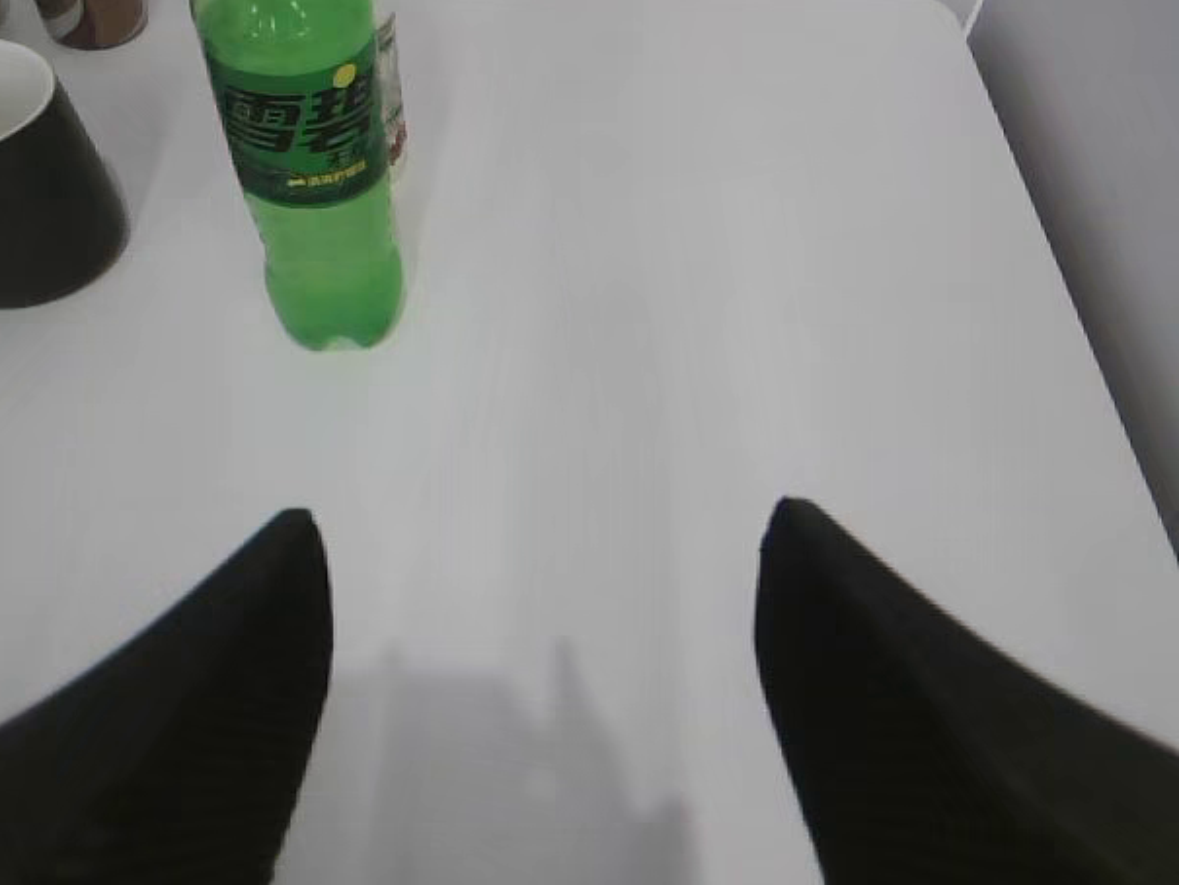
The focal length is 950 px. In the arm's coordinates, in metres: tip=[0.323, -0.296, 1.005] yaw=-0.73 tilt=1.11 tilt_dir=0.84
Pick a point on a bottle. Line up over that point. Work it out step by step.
Bottle: at (285, 16)
Going straight down, the gripper lands: below the picture
Error right in the picture ≈ -0.072 m
Error up in the picture ≈ 0.196 m
Picture right, in the arm's axes = (cos(yaw), sin(yaw)) = (cos(-0.73), sin(-0.73)) = (0.745, -0.667)
Picture up, in the arm's axes = (-sin(yaw), cos(yaw)) = (0.667, 0.745)
Move = error right · picture right + error up · picture up = -0.072 · (0.745, -0.667) + 0.196 · (0.667, 0.745) = (0.077, 0.194) m
Target = tip + move = (0.323, -0.296) + (0.077, 0.194) = (0.400, -0.102) m
Length of the move = √(0.077² + 0.194²) = 0.209 m
Lined up before moving (within 0.02 m)? 0.209 ≥ 0.02, so no
